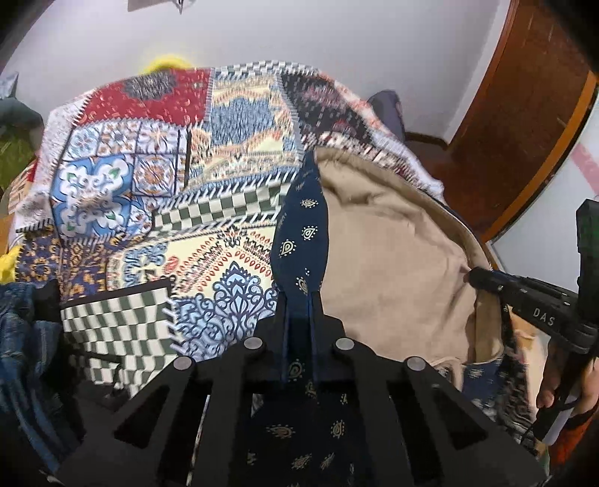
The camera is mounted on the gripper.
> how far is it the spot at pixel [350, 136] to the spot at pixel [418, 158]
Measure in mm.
about 1441 mm
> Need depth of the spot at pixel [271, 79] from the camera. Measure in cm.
about 38.6 cm
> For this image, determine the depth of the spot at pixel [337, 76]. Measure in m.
about 1.042 m
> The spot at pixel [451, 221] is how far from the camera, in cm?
about 19.9 cm
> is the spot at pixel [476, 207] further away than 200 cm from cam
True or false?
false
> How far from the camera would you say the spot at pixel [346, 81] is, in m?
about 1.080 m
